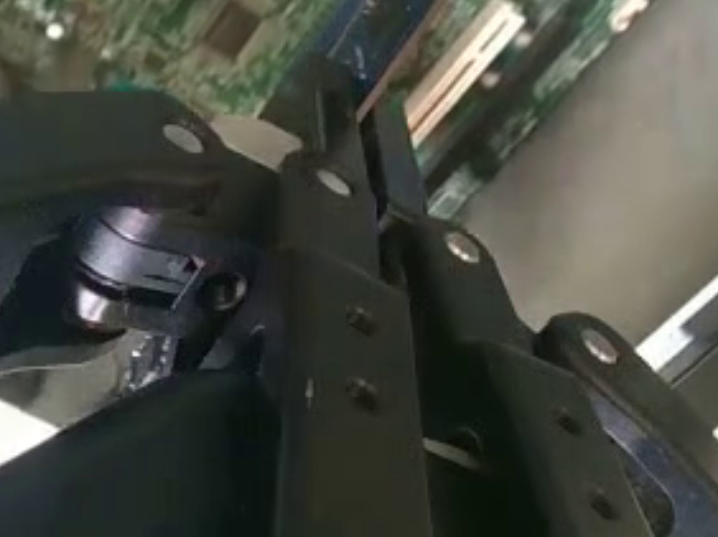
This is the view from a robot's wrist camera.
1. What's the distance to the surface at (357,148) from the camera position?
0.136 m.
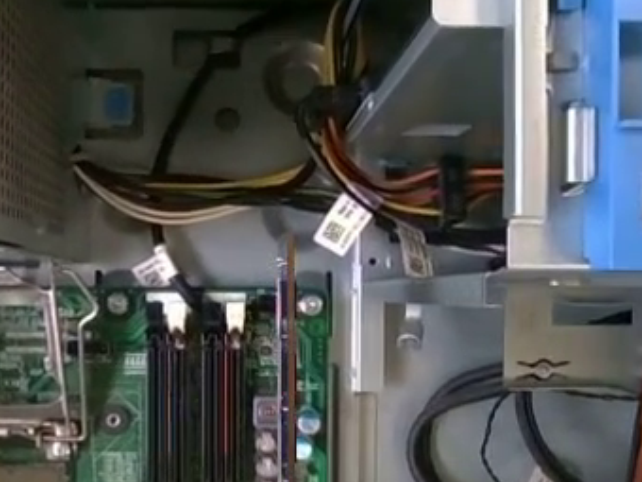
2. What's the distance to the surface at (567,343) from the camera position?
0.247 m.
